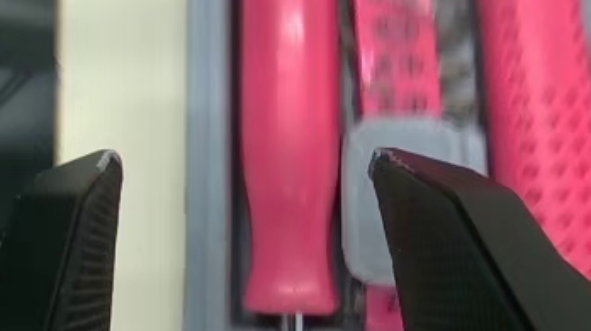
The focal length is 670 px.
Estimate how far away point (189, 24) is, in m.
0.152
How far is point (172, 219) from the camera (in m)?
0.156
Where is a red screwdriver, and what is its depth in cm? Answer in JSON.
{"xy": [289, 140], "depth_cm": 14.1}
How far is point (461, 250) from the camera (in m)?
0.072
